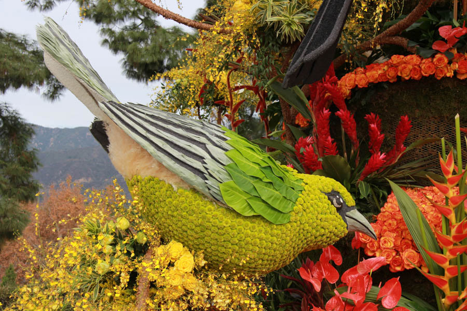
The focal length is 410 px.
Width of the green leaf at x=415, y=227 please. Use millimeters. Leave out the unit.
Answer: 84
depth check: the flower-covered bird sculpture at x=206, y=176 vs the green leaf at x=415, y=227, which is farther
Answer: green leaf
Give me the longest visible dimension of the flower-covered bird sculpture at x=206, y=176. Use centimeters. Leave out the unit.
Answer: 133.0
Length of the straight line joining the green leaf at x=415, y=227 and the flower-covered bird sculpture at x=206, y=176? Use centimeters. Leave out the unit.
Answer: 93.2
